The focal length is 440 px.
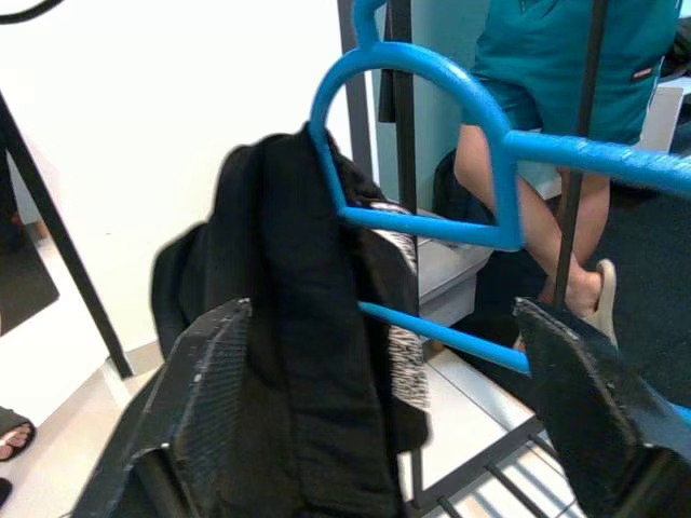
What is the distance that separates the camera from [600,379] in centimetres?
7.5

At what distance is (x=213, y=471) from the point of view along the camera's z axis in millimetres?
79

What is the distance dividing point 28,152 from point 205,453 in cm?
111.4

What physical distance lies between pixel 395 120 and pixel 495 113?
1.006 ft

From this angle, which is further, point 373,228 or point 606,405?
point 373,228

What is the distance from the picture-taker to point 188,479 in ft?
0.226

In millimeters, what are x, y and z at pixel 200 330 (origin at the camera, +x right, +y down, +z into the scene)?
(-31, 17, 93)

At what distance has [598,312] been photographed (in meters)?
1.013

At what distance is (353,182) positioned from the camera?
0.731 feet

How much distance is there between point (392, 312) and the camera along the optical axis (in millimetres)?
224

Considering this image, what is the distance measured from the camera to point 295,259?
0.665 ft

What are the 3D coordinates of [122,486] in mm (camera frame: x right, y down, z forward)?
(-33, 35, 64)

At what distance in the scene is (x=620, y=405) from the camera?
2.74 inches

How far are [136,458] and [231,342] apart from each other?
32mm

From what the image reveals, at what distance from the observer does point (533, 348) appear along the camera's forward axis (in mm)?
101

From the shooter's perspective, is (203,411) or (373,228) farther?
(373,228)

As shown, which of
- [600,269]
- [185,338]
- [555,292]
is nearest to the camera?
[185,338]

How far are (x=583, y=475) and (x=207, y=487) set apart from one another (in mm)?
69

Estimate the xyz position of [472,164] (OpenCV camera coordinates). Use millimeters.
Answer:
(289, -200, 978)

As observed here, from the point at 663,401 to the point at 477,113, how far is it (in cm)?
9.9

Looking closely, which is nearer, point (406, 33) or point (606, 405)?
point (606, 405)

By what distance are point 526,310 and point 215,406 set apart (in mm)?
75

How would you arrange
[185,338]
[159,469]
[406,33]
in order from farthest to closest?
[406,33] → [185,338] → [159,469]
